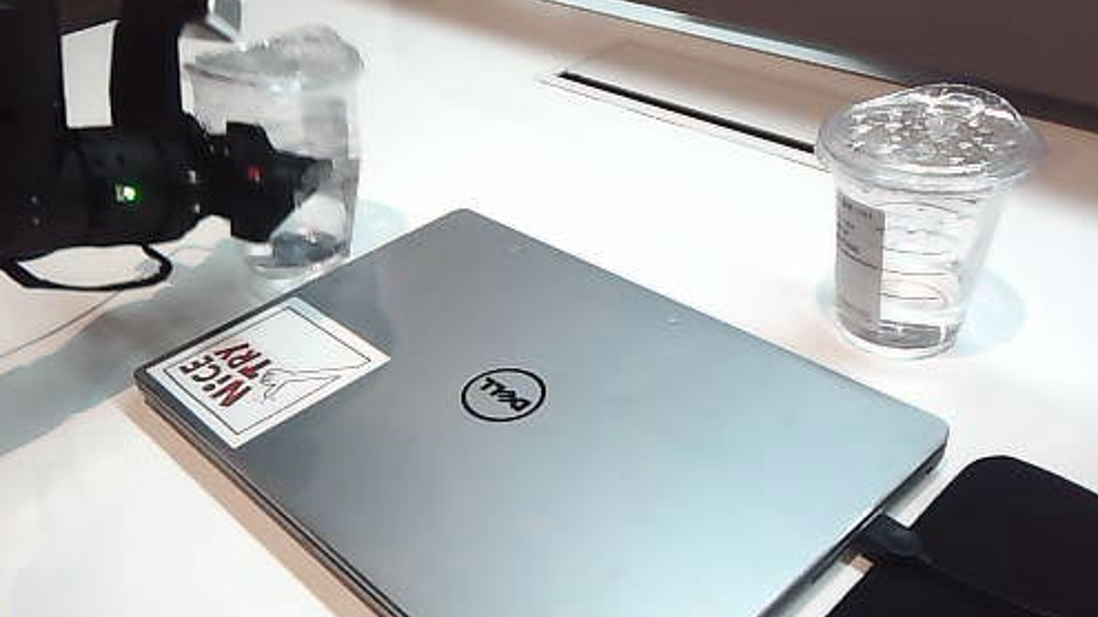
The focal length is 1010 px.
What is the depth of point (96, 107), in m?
0.887
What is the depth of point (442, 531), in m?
0.406
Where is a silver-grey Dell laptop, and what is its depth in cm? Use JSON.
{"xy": [560, 471], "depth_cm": 42.9}
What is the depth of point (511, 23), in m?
0.982
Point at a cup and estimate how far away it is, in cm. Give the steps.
Pixel: (926, 160)
Edges: (843, 327), (959, 85)
Apparent size = sqrt((959 - 843)^2 + (327 - 85)^2) = 268 px
True size: about 12.6 cm
Depth = focal length * true size / apparent size = 1010 * 12.6 / 268 = 47.5 cm
